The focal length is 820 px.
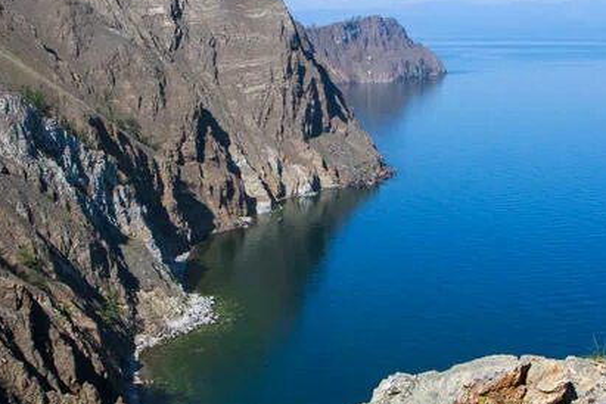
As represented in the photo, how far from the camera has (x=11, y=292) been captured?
2753 cm

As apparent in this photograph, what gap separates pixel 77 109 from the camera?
174 feet

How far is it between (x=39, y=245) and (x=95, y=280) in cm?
514

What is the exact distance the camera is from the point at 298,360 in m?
39.6

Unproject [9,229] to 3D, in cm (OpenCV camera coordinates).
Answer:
(-1335, 121, 3750)

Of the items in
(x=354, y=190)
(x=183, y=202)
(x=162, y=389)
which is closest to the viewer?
(x=162, y=389)

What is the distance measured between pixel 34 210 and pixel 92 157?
9.34 metres

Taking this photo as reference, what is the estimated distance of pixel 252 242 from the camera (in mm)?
61114

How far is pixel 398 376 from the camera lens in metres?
11.0

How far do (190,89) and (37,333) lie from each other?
45.2 m

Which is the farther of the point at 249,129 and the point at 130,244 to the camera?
the point at 249,129

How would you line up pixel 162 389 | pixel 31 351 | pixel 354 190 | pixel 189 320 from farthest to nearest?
pixel 354 190, pixel 189 320, pixel 162 389, pixel 31 351

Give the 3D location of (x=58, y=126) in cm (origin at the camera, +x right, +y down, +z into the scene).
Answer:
(-1439, -448, 4808)

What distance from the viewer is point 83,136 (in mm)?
51922

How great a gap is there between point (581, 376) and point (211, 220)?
5527 cm

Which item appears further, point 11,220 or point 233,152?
point 233,152

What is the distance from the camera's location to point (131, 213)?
2003 inches

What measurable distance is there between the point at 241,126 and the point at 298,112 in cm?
650

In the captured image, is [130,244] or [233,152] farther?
[233,152]

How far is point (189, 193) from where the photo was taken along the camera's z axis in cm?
6381

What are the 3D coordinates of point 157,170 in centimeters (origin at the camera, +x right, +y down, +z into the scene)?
(-1073, -237, 6037)

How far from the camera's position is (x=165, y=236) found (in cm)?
5696

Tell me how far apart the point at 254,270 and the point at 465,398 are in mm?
45878
